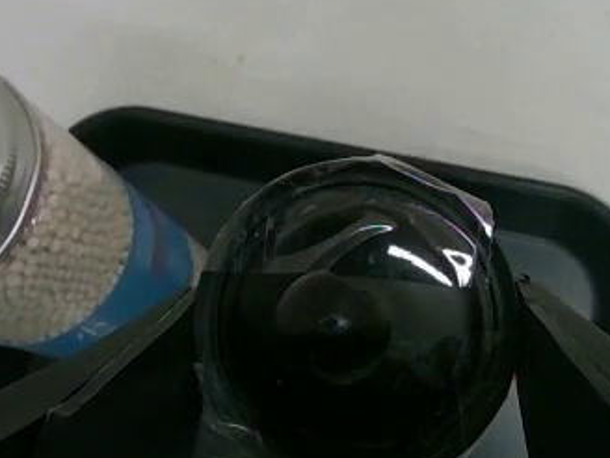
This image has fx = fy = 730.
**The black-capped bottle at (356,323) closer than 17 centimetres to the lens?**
Yes

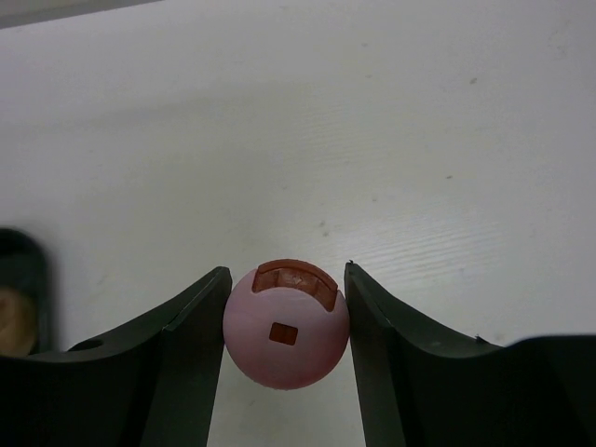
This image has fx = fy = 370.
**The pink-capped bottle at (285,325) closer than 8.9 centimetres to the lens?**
No

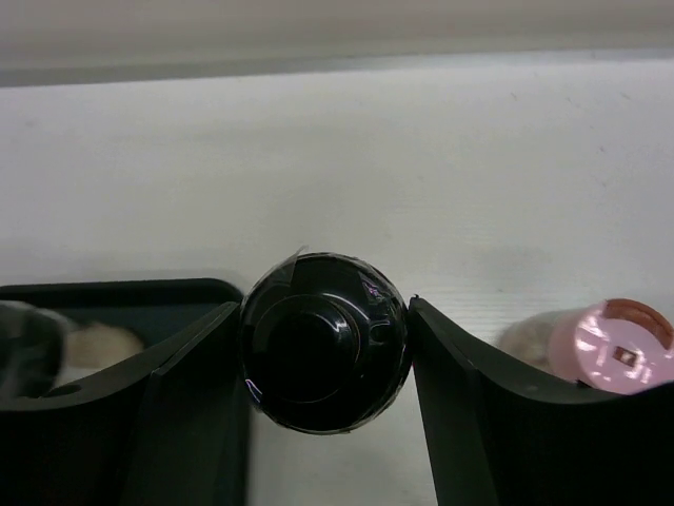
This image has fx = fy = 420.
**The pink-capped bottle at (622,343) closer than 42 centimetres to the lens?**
Yes

